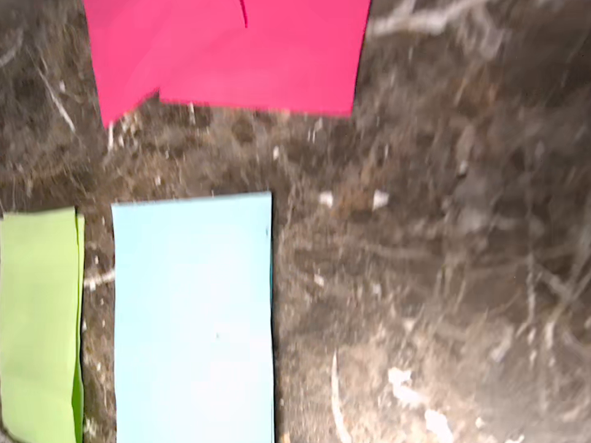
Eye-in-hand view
- Tell me if the point at (483, 46) is beyond 400mm from the camera.
- No.
- the depth at the point at (495, 373) (millimetres)?
- 179mm.
- From the camera, how far is the point at (234, 66) (millimetres)?
- 249mm.
